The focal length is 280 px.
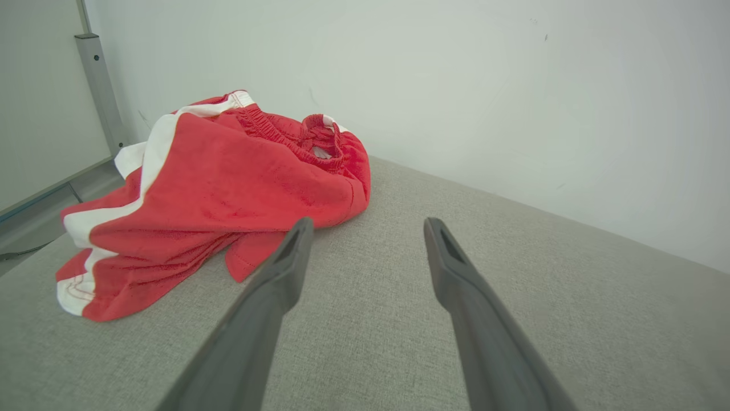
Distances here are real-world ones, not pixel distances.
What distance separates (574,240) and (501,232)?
130mm

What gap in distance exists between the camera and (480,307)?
6.6 cm

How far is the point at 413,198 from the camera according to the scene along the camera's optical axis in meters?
0.363

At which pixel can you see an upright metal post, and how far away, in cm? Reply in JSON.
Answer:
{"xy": [100, 85], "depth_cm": 60.3}

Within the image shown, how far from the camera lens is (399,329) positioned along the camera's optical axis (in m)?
0.214

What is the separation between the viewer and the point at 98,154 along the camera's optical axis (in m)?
0.671

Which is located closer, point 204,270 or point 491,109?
point 204,270

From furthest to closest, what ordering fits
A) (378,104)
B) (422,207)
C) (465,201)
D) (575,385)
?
(378,104), (465,201), (422,207), (575,385)

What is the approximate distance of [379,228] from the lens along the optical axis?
0.976 feet

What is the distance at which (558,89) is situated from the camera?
0.489 meters

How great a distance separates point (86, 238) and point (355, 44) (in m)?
0.486

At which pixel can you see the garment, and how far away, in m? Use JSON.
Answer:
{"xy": [228, 194], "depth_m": 0.204}

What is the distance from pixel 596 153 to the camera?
1.740 feet

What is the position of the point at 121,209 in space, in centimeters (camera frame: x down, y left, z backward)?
(0.8, 17.2, -19.2)

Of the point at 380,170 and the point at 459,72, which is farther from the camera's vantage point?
the point at 459,72

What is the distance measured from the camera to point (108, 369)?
0.160 metres

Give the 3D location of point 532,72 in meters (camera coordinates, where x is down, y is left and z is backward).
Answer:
(-0.220, -0.294, -0.483)

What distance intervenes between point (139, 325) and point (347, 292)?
14.5cm

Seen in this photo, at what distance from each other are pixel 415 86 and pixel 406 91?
0.018m
